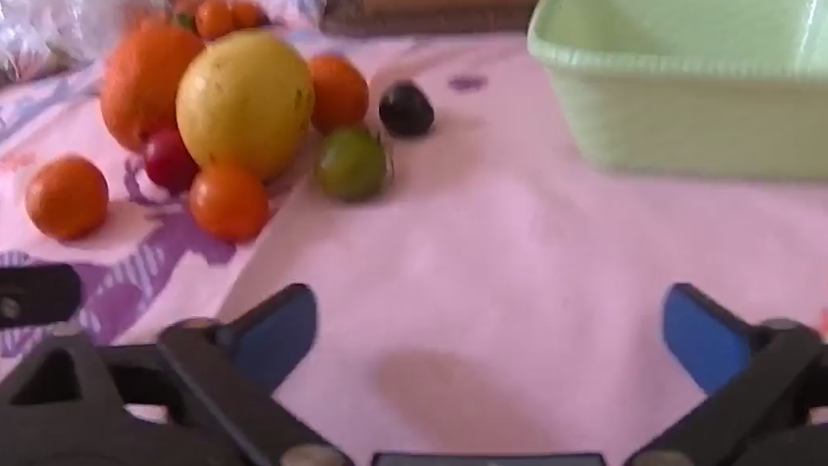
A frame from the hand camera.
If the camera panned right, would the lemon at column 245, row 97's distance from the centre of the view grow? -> yes
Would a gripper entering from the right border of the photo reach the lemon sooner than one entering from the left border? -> no
